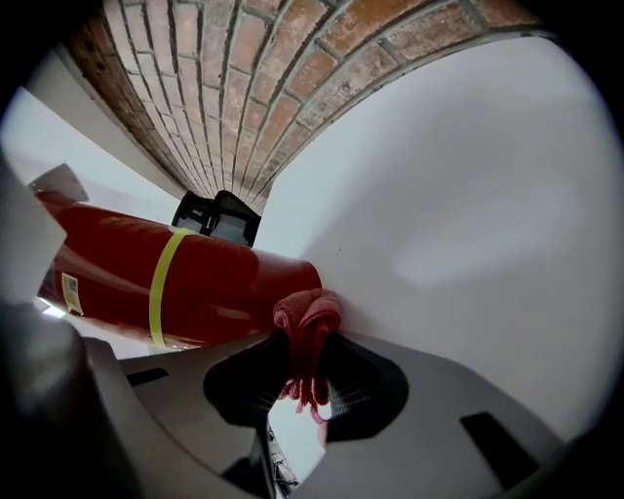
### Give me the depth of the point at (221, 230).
27.8 in

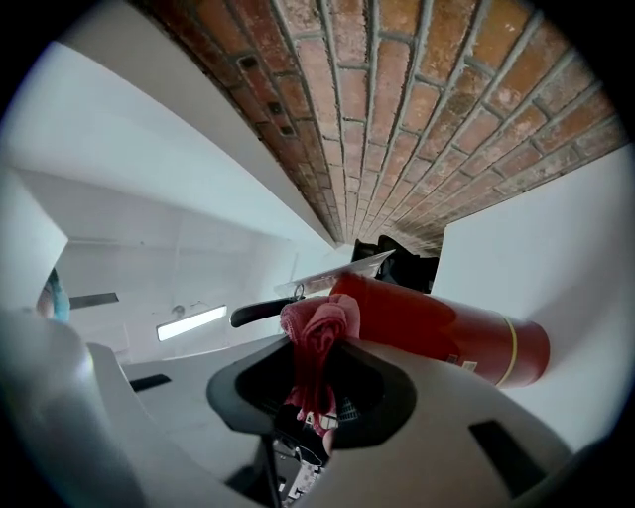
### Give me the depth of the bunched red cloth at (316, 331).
3.6 in

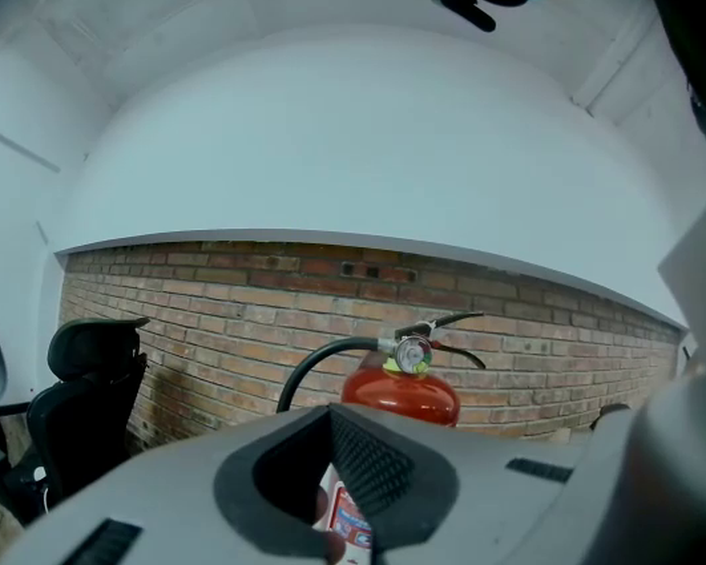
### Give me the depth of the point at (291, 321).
23.2 in

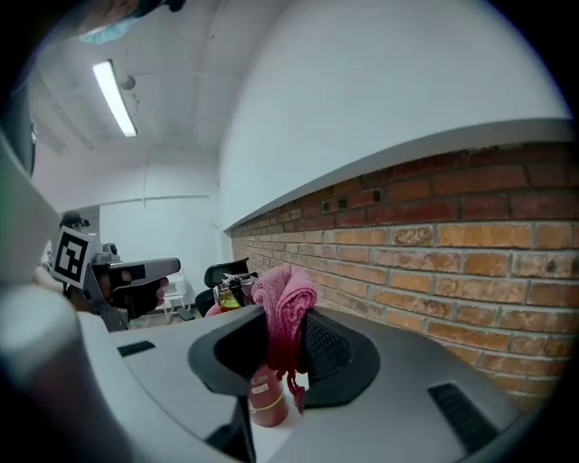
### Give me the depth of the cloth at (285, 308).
3.6 in

